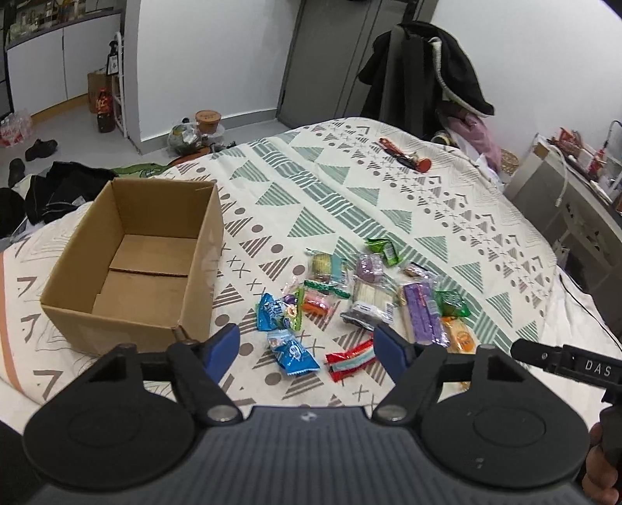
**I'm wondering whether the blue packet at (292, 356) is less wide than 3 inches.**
Yes.

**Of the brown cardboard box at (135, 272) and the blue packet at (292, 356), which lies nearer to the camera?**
the blue packet

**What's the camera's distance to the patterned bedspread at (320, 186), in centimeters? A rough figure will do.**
54 centimeters or so.

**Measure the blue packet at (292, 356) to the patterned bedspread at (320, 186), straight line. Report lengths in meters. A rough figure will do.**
Looks like 0.36 meters.

